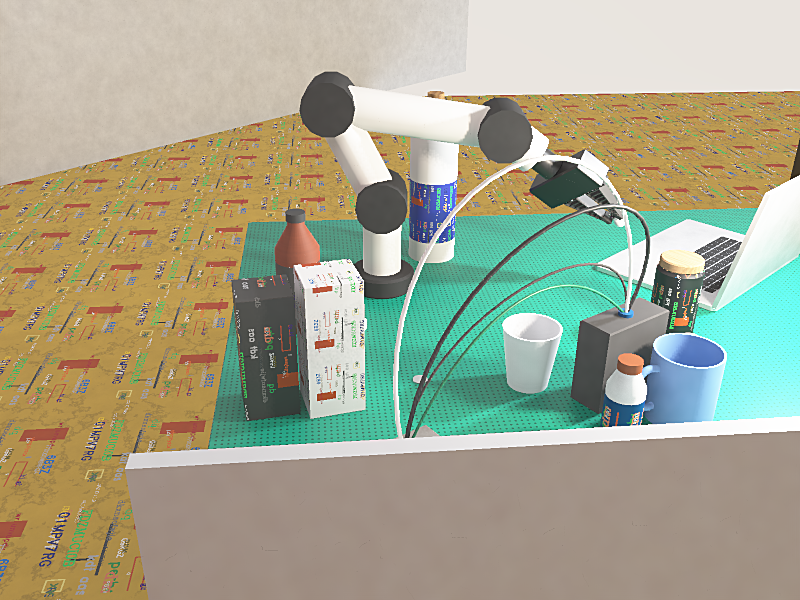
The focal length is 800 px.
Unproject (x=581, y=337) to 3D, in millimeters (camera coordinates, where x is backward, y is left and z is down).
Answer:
(-1056, -241, 50)

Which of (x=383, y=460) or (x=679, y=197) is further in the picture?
(x=679, y=197)

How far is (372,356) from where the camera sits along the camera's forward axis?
47.27 inches

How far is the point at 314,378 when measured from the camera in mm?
1028

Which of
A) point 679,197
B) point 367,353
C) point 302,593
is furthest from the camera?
point 679,197

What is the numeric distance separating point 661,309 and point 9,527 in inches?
56.77

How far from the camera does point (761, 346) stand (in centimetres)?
123.9

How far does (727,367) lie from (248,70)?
4.028 m

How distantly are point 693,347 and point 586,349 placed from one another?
148mm

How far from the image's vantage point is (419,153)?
56.13 inches

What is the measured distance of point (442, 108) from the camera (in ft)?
4.116

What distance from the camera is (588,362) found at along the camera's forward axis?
1058 mm

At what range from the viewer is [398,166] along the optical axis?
13.387ft

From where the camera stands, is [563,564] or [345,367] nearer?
[563,564]

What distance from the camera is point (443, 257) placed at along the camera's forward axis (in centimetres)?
151.2

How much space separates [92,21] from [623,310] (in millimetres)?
3587

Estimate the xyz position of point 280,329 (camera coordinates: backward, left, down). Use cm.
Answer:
(-100.1, 15.0, 3.7)
